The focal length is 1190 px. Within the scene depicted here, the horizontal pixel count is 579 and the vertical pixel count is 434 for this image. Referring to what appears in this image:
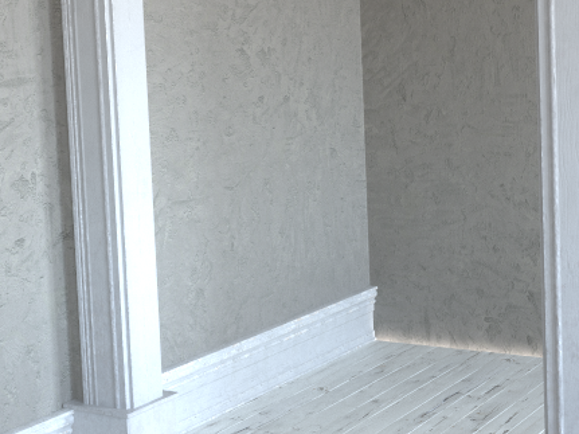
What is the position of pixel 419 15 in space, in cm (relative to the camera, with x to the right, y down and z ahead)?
(67, -103, 605)

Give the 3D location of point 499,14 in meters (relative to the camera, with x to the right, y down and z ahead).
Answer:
(1.03, -1.00, 5.83)

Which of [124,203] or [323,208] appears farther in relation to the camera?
[323,208]

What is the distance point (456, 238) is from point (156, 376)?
223 centimetres

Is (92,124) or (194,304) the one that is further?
(194,304)

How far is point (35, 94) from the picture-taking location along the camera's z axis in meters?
4.20

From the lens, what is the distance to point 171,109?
16.0ft

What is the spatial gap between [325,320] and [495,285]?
88 centimetres

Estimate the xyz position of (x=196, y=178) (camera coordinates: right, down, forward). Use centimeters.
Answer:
(-39, -17, 505)

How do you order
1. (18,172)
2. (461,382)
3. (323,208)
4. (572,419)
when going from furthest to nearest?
(323,208)
(461,382)
(18,172)
(572,419)

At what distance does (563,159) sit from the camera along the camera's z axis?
331 cm

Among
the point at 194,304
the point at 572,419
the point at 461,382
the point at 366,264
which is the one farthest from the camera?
the point at 366,264

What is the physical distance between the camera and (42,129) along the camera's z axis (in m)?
4.24

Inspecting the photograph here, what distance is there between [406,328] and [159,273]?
191cm

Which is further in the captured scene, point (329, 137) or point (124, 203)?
point (329, 137)

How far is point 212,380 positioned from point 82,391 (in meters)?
0.87

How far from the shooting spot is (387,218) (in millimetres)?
6311

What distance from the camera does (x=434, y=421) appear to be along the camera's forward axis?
5022 mm

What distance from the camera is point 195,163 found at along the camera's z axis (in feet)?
16.5

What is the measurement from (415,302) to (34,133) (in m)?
2.72

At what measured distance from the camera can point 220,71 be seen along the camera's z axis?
517 cm

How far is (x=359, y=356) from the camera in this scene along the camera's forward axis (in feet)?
20.0

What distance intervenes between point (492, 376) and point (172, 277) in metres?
1.67
